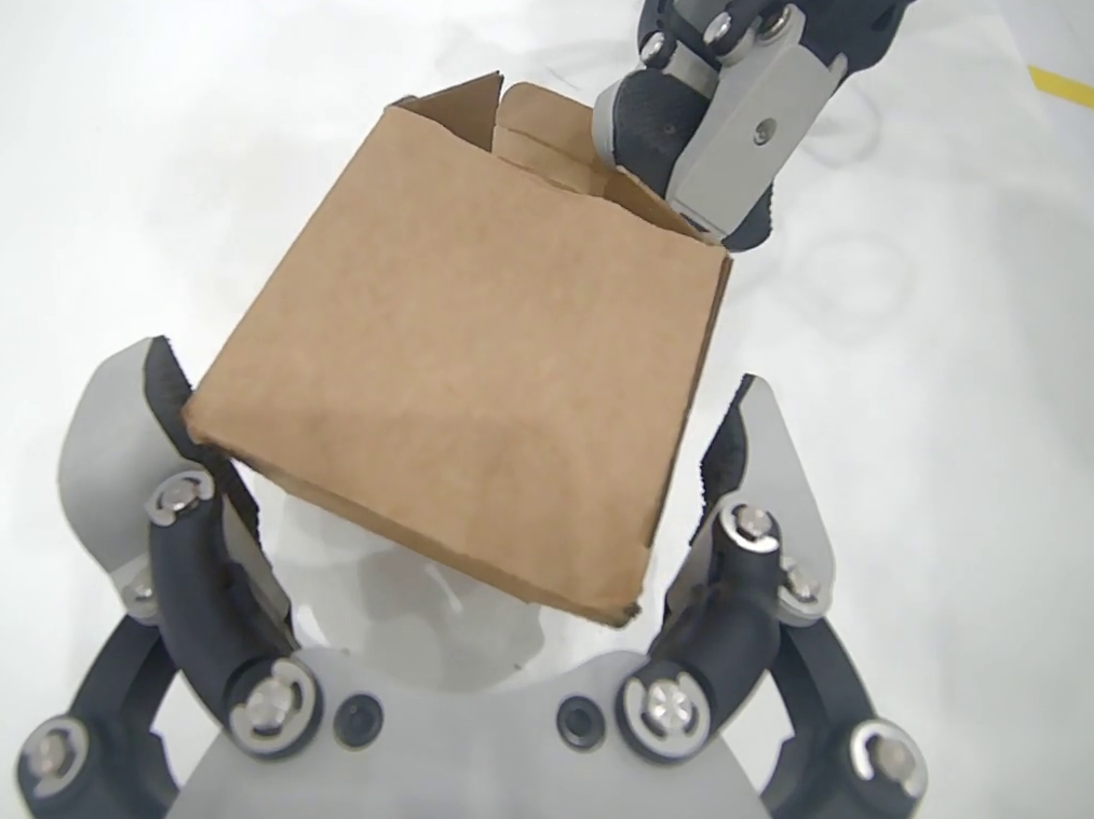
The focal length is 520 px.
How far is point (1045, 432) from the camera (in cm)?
19.9
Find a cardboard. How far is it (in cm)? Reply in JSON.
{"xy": [470, 362], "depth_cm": 8.8}
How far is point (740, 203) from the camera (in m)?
0.123
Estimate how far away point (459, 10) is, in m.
0.246
